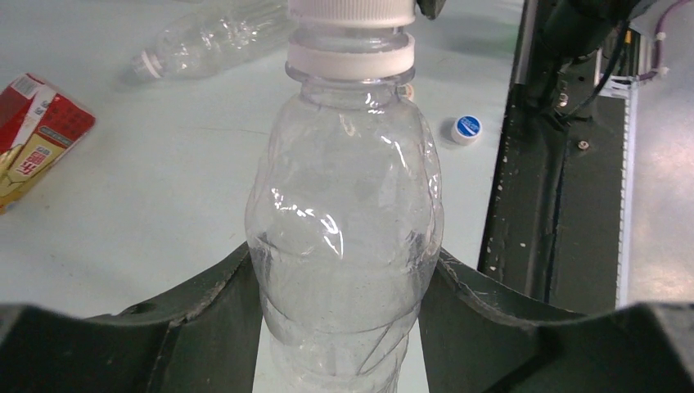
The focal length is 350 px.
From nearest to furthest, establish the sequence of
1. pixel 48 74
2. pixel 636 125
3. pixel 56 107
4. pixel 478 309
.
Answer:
pixel 478 309 → pixel 56 107 → pixel 636 125 → pixel 48 74

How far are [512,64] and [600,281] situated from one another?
0.254 m

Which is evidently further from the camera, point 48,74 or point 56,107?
point 48,74

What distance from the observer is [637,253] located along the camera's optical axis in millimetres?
332

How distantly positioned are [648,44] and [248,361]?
1.740 feet

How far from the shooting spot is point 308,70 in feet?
0.258

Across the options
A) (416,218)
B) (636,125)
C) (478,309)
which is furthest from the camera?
(636,125)

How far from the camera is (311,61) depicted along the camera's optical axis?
0.077m

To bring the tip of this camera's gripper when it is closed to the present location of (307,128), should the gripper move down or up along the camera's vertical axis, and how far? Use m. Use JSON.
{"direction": "up", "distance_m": 0.034}

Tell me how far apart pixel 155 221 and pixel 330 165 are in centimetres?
34.6

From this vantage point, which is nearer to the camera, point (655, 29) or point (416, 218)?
point (416, 218)

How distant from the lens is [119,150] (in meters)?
0.397

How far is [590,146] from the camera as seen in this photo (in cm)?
36.6

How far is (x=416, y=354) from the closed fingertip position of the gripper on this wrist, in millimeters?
217

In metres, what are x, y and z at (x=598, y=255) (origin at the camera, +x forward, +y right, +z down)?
(0.331, 0.237, 0.056)

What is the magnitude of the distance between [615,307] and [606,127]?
187 millimetres

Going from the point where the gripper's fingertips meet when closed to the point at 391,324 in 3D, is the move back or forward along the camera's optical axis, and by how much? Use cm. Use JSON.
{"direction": "back", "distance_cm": 4.5}

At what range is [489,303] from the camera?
3.01 inches

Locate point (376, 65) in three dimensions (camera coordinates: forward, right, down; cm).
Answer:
(7.7, 0.6, -2.9)

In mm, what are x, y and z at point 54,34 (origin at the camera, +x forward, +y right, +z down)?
(458, -388, -213)

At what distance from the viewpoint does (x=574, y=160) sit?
1.190 ft

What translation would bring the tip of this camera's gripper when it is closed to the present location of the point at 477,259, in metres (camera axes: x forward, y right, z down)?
(0.191, 0.127, 0.043)

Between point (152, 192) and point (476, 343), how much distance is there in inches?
15.35

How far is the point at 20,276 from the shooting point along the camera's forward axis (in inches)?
14.00

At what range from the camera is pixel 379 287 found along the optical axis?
3.76 inches

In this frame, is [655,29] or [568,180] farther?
[655,29]
